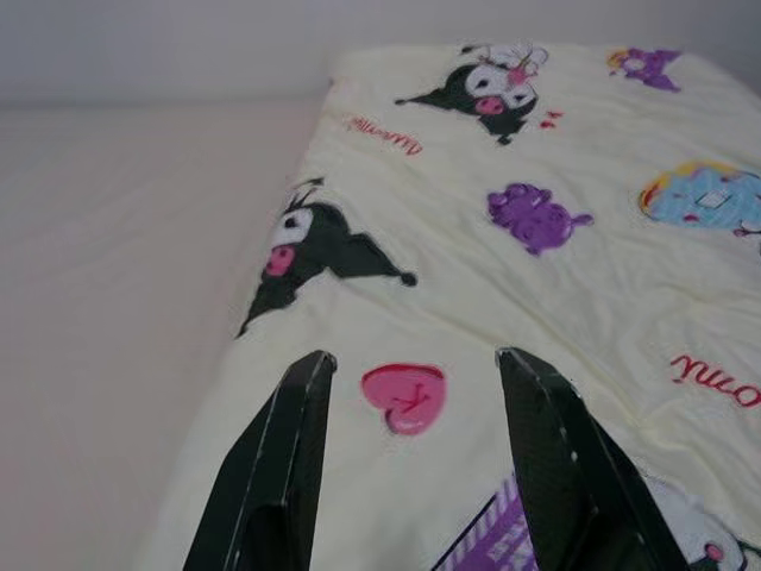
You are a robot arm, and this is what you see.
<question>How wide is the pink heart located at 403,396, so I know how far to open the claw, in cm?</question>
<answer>6.2 cm</answer>
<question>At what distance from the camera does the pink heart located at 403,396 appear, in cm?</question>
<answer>38.7 cm</answer>
